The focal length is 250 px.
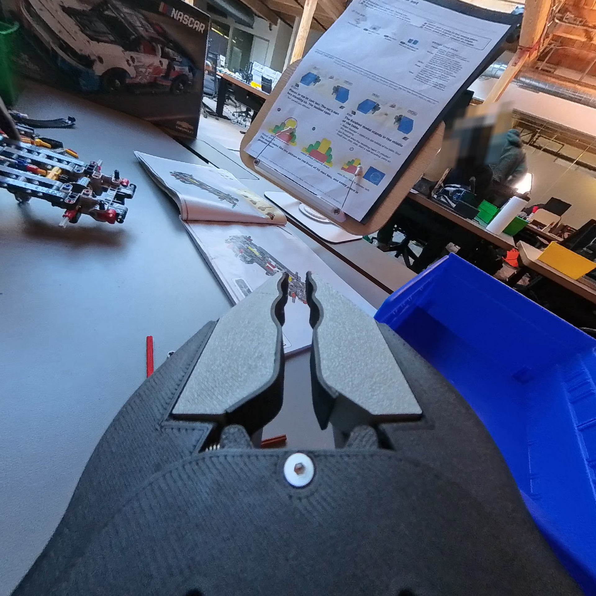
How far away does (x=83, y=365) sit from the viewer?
17.5 cm

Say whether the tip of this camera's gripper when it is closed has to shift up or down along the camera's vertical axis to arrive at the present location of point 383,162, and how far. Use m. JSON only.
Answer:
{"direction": "up", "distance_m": 0.220}

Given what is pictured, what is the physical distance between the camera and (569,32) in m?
3.984

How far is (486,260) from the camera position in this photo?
1715mm

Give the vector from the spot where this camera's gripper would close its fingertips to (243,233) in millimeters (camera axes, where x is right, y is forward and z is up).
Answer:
(-86, 240, 88)

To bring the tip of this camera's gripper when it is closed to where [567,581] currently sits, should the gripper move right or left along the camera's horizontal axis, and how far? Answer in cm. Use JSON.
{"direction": "right", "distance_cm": 4.4}

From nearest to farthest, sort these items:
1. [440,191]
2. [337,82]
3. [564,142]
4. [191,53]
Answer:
[337,82] → [191,53] → [440,191] → [564,142]

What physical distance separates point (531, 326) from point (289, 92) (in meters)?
0.574

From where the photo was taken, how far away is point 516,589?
37 mm

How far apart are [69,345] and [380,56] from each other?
2.070 feet

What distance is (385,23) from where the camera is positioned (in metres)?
0.472

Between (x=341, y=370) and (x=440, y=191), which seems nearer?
(x=341, y=370)

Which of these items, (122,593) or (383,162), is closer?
(122,593)

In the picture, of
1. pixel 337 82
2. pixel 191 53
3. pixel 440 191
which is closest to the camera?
pixel 337 82

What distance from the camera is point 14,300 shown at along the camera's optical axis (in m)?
0.192

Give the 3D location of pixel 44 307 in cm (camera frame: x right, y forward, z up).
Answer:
(-19.9, 19.7, -0.7)

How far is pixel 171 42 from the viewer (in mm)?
603

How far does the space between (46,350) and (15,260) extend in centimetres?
10.9

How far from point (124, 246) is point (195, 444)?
295 millimetres

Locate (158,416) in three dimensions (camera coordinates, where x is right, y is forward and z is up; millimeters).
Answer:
(-35, 63, -30)

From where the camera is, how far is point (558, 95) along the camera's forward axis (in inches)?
179.15

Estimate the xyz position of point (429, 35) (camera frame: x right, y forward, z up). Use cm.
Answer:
(23.7, 45.1, 47.4)

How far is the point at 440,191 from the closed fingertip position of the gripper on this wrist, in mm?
1876

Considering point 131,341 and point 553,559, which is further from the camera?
point 131,341

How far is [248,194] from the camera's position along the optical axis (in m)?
0.514

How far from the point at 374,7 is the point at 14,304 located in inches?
28.95

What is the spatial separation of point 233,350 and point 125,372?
0.149 meters
